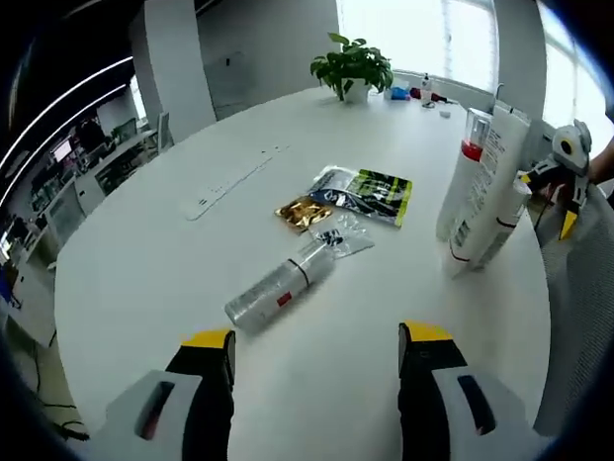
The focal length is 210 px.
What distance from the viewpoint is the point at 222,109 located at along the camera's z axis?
9.604ft

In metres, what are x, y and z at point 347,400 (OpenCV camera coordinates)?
(0.033, 0.142, 0.130)

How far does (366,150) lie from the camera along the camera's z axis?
42.5cm

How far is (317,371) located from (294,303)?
0.244ft

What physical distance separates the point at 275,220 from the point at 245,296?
0.445 ft

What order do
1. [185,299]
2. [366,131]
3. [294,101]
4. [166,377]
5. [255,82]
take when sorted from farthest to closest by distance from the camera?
[255,82] > [294,101] > [366,131] > [185,299] > [166,377]

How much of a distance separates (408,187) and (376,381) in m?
0.288

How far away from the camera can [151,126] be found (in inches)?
79.85

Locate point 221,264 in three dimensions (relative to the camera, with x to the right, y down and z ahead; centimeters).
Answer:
(-10.8, 4.3, 24.8)

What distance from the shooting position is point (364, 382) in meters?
0.139

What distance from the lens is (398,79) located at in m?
0.897

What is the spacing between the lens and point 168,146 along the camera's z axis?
4.816 feet

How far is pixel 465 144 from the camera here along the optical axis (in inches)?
6.11

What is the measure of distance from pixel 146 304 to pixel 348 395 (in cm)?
26.8

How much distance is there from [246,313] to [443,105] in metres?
1.431

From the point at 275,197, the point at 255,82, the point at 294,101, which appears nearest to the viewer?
the point at 275,197

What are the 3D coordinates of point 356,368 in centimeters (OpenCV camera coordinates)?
(4.3, 12.0, 14.9)

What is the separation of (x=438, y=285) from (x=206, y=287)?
0.880 feet

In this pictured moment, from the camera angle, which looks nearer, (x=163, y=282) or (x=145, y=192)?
(x=163, y=282)

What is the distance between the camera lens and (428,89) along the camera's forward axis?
1.024m

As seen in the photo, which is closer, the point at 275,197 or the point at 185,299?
the point at 185,299

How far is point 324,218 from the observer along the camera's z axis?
0.926 ft
